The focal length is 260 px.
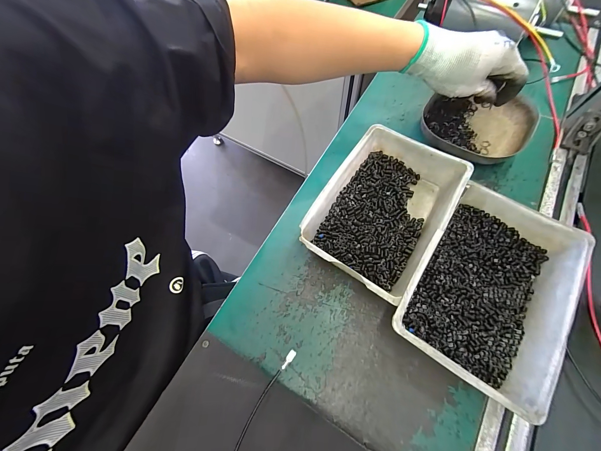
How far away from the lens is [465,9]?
1.408 ft

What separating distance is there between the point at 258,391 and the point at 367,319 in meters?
0.145

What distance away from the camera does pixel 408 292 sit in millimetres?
259

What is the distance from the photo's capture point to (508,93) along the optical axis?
1.118 ft

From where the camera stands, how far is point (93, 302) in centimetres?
20.8

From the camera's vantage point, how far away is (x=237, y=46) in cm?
27.8

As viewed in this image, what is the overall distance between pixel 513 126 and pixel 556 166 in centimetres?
8.2

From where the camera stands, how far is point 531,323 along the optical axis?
0.273 meters

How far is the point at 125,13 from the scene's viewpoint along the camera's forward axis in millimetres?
195

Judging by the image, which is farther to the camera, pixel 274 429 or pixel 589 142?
pixel 589 142

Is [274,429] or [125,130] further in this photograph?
[274,429]

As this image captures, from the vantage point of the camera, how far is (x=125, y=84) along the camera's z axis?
0.202m

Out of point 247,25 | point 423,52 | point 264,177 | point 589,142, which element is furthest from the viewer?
point 264,177

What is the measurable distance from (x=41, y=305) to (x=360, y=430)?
0.296m

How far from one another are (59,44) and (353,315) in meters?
0.343

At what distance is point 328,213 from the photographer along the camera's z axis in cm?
33.9

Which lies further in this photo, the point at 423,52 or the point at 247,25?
the point at 423,52

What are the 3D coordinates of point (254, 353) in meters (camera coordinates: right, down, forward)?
(-0.053, 0.148, 0.296)

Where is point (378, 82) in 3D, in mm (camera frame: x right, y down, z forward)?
(137, -253, 453)

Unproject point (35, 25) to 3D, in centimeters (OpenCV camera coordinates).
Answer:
(-16.0, -12.0, 15.4)

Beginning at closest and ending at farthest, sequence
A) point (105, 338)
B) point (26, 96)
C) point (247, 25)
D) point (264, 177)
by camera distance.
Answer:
point (26, 96) < point (105, 338) < point (247, 25) < point (264, 177)

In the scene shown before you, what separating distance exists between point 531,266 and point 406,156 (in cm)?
20.0

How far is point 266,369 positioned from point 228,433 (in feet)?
0.230
